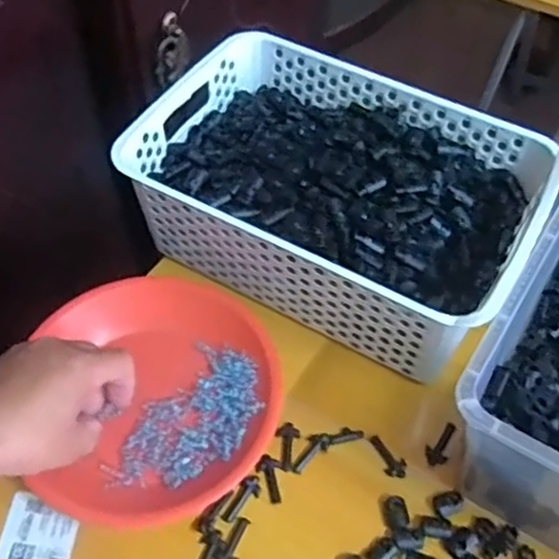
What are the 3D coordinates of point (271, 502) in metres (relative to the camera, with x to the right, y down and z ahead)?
(-0.006, 0.155, 0.478)

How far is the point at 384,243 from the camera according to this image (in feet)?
1.713

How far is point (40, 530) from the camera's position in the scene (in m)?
0.461

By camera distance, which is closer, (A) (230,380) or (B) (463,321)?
(B) (463,321)

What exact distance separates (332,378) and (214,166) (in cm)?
19.9

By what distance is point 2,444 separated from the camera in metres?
0.398

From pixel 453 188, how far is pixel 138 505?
0.340m

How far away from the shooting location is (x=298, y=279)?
50.6 cm

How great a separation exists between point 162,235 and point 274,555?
0.264 meters

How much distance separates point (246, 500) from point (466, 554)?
152 millimetres

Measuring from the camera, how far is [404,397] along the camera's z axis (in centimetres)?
52.5

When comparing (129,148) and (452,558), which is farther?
(129,148)

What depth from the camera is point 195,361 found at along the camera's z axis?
539 mm

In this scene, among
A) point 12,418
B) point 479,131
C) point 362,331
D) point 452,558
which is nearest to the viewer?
point 12,418

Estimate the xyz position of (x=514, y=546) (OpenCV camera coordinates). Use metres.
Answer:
(0.158, 0.179, 0.458)

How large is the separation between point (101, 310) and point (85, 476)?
0.126 metres

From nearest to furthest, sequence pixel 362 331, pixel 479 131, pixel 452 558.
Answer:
pixel 452 558 < pixel 362 331 < pixel 479 131

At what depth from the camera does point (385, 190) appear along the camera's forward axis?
0.550 meters

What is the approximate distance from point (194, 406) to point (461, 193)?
271mm

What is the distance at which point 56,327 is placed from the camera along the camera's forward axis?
0.524 m

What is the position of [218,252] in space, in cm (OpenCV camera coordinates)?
(-4.8, -2.1, 54.0)

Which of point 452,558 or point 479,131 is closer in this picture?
point 452,558

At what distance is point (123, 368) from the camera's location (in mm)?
478
